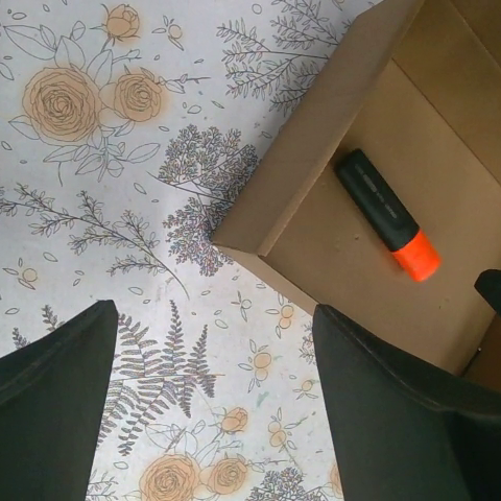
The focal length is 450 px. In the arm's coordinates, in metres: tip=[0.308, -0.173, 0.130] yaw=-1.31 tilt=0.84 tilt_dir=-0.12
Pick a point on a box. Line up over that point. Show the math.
Box: at (493, 98)
Where the gripper would land: (138, 266)
Gap right in the picture ≈ 0.224 m
Gap up in the picture ≈ 0.106 m
Picture right, in the arm's axes = (cos(yaw), sin(yaw)) = (cos(-1.31), sin(-1.31)) = (0.258, -0.966)
Picture up, in the arm's axes = (-sin(yaw), cos(yaw)) = (0.966, 0.258)
Move = gap right × picture right + gap up × picture up = 0.224 × (0.258, -0.966) + 0.106 × (0.966, 0.258) = (0.160, -0.189) m
Target = tip + move = (0.308, -0.173) + (0.160, -0.189) = (0.468, -0.362) m
Distance to move = √(0.160² + (-0.189)²) = 0.248 m
Lined up before the move (within 0.02 m)? 0.248 ≥ 0.02, so no
